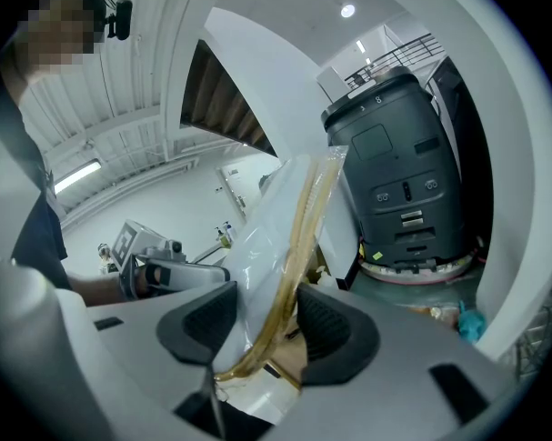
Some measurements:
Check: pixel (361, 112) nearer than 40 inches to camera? Yes
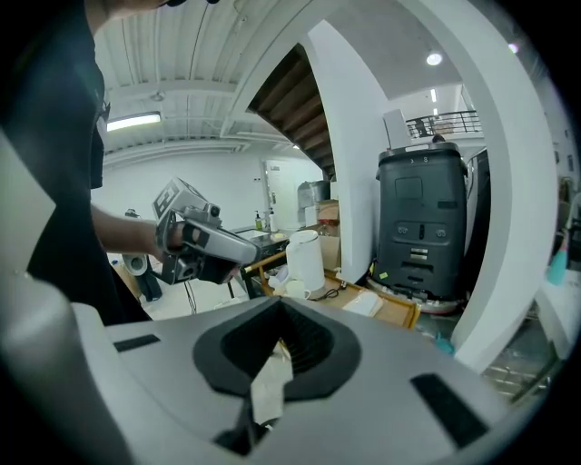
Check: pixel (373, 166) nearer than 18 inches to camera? No
